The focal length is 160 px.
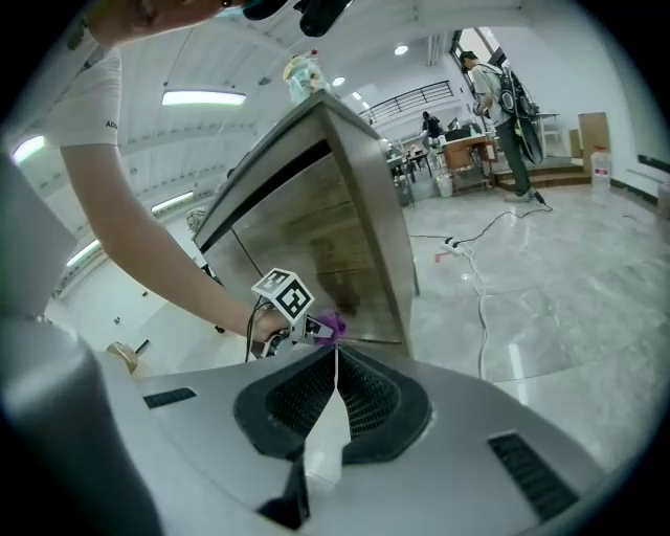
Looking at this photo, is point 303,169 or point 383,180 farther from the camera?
point 383,180

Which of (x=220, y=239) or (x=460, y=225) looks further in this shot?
(x=460, y=225)

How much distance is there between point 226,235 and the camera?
0.437 m

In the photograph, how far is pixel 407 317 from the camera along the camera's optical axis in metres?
0.396

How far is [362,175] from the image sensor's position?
23.5 cm

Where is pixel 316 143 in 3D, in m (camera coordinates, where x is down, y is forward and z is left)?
(-0.186, 0.202, 0.029)

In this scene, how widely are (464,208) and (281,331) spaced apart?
2.026 m

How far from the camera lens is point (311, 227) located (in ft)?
0.973

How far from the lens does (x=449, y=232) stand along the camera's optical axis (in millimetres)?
1136

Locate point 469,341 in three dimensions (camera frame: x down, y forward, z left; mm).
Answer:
(274, 453, -494)

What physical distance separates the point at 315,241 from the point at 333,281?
9.9 cm

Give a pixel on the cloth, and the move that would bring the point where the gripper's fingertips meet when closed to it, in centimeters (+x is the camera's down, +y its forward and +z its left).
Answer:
[337, 326], offset (8.3, 25.0, -1.1)

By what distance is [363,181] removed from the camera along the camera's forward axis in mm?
233

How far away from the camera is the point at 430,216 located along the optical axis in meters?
1.605

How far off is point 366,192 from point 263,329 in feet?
0.946

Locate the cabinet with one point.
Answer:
(345,231)

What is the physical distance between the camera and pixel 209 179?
341.8cm

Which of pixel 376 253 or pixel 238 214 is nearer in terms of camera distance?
pixel 376 253

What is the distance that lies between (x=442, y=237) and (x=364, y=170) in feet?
3.951
